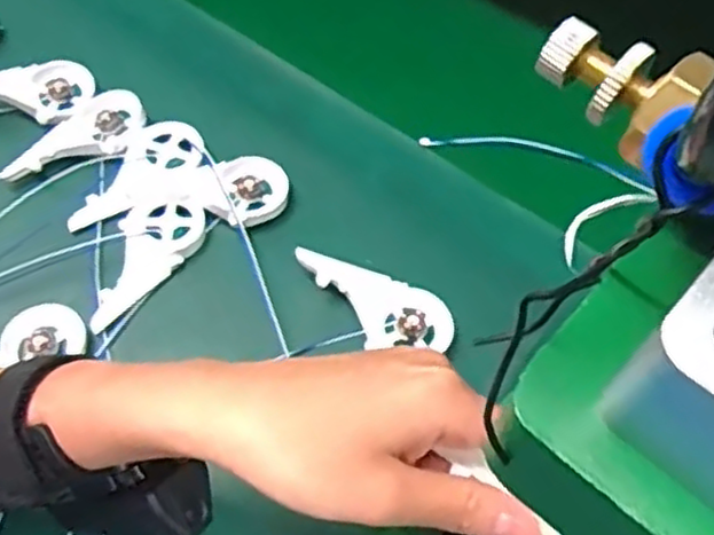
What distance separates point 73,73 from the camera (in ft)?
1.742

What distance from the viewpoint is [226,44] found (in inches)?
21.25

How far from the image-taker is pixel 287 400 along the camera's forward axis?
0.269 meters

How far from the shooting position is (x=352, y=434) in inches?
10.22

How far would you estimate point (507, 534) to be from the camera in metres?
0.268

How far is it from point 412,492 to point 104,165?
315 millimetres

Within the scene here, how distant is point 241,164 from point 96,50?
0.177 m

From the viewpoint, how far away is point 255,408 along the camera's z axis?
0.880ft

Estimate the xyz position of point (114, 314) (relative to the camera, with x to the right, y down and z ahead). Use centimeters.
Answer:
(-13.8, 2.7, 45.2)

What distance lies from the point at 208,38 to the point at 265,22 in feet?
0.666

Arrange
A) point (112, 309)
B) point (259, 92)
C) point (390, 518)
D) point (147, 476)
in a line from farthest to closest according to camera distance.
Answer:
point (259, 92) > point (112, 309) > point (147, 476) > point (390, 518)

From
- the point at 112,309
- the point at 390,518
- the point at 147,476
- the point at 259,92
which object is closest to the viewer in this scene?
the point at 390,518

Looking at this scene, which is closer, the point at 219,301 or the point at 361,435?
the point at 361,435

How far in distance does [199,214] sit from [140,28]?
6.87 inches

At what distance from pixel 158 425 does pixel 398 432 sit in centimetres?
8.0

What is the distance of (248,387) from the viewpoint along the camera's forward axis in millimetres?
273

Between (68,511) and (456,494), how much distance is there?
16.8 cm

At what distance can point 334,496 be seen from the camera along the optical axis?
25.7 centimetres

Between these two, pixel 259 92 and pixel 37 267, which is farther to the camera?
pixel 259 92

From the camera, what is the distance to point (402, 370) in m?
0.269

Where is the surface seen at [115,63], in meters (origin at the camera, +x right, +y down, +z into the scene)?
(-0.177, -0.149, 0.582)

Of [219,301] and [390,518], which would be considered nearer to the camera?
[390,518]

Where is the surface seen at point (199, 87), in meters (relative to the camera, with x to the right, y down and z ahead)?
(-0.110, -0.126, 0.560)
